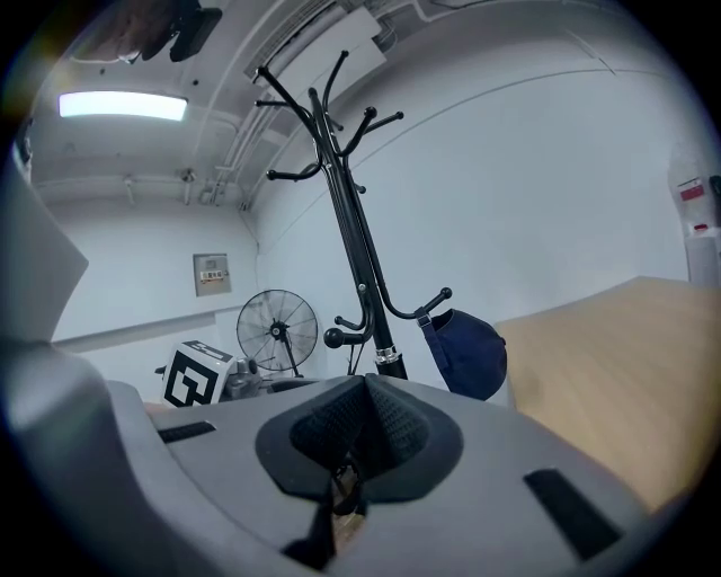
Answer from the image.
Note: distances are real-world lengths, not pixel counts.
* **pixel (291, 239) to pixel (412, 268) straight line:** 1.54 m
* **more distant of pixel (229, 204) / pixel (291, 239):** pixel (229, 204)
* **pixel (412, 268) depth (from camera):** 1.18 m
